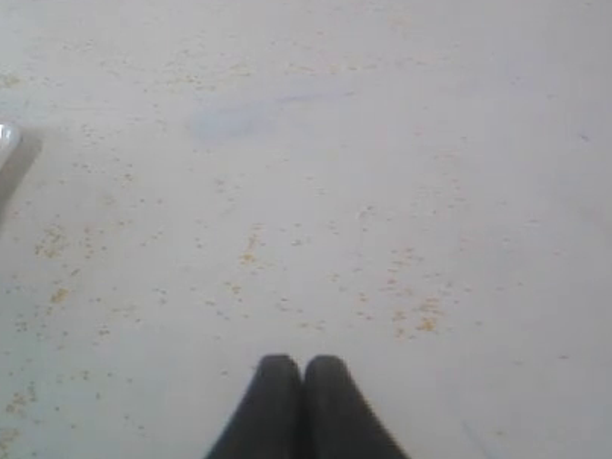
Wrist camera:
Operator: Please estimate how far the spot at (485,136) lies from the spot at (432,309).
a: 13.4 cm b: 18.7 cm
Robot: a
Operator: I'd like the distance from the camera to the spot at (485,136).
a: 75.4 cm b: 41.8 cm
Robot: b
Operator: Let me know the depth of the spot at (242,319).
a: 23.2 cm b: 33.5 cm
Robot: b
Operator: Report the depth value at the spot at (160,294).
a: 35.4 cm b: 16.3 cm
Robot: a
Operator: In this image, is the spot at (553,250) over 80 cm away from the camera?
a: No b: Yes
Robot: a
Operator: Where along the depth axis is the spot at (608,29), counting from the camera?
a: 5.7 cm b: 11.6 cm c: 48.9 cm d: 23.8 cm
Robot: c
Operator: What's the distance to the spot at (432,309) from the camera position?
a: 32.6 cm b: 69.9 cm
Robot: a
